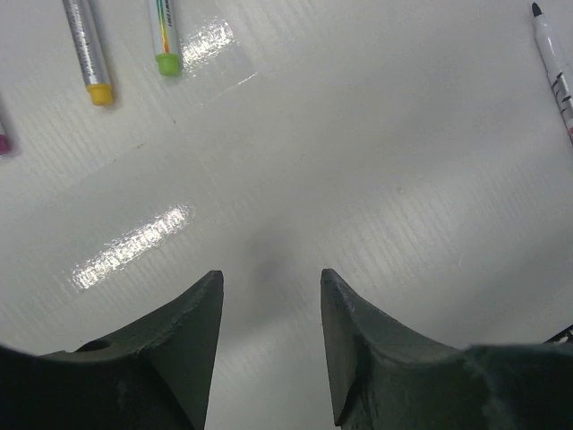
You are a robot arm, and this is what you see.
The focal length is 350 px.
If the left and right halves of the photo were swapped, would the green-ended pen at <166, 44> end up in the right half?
yes

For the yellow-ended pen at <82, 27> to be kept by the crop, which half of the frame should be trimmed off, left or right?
right

